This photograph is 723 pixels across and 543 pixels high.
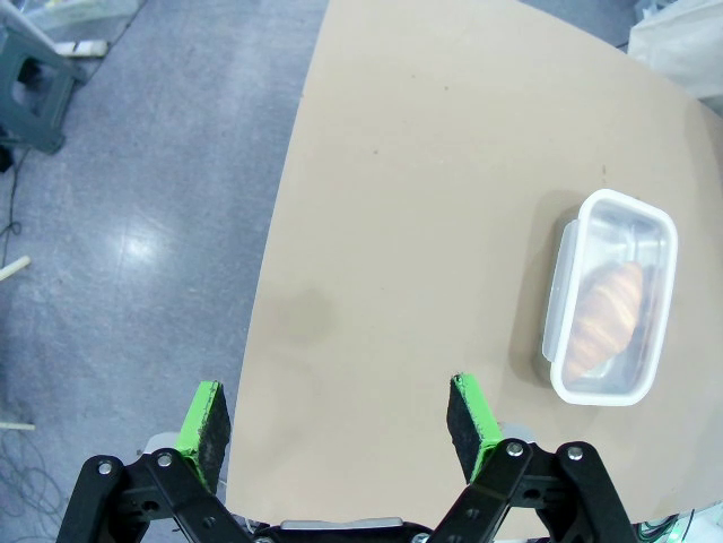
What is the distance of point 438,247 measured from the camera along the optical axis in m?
0.364

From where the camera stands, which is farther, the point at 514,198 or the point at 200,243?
the point at 200,243

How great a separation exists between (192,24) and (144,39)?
18.8cm

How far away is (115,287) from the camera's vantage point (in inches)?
45.58

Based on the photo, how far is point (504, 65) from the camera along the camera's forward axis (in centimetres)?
36.3

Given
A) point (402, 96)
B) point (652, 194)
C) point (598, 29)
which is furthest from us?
point (598, 29)

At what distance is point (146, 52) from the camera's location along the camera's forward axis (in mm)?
1137

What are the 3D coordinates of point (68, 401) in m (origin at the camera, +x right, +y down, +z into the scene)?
(-1.054, 0.445, 1.167)

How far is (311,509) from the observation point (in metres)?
0.364

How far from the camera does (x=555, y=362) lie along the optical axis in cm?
32.4

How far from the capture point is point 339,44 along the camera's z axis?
348mm

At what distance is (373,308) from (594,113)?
319 millimetres

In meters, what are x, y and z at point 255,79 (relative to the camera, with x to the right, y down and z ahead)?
(-0.330, -0.616, 1.157)

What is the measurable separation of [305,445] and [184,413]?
1.007m

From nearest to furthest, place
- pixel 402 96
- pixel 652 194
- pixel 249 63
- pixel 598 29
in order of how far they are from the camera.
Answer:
pixel 402 96 → pixel 652 194 → pixel 249 63 → pixel 598 29

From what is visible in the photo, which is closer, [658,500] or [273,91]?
[658,500]

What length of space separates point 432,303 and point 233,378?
977 mm

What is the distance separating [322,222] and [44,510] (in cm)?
189.3

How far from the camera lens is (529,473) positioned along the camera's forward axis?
8.8cm

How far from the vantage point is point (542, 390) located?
379 millimetres

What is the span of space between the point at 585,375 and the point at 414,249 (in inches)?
9.13

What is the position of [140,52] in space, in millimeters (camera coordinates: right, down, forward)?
(-768, -779, 1135)

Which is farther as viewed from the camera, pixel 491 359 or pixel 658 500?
pixel 658 500
